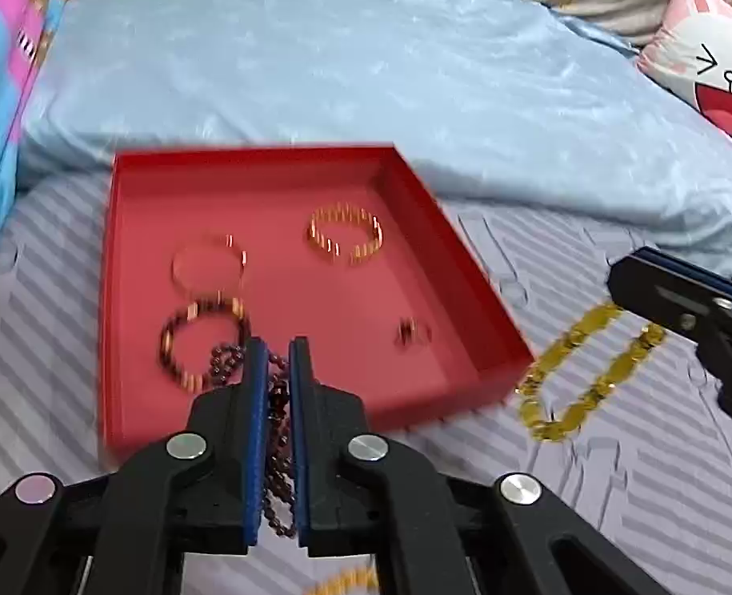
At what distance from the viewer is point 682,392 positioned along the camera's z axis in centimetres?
35.9

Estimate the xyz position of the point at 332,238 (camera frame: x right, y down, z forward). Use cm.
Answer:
(-2.7, -4.7, 39.3)

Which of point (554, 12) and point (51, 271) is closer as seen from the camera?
point (51, 271)

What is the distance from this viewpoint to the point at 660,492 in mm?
293

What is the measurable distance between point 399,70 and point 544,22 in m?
0.630

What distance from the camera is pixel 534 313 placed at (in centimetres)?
38.7

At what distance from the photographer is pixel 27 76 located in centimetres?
36.6

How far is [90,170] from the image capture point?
381 millimetres

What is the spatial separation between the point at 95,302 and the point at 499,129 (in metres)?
0.457

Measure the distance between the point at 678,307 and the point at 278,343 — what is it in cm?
23.9

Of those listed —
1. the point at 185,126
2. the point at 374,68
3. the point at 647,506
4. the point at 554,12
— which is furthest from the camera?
the point at 554,12

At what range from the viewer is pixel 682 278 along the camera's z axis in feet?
0.466

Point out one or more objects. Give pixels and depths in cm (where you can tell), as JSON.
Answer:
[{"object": "gold bangle", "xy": [346, 235]}, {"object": "dark bead bracelet", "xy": [198, 347]}, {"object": "yellow bead bracelet", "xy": [586, 379]}, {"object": "thin gold bracelet", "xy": [210, 259]}, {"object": "blue blanket", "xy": [358, 71], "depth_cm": 54.8}, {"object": "red tray", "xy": [470, 295], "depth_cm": 34.3}]

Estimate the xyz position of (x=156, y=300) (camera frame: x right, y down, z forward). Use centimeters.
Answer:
(-14.0, 0.5, 31.2)

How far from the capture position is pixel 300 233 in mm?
388

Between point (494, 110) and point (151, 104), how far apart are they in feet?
1.311

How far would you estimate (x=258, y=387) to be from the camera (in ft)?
0.315

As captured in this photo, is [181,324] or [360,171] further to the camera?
[360,171]
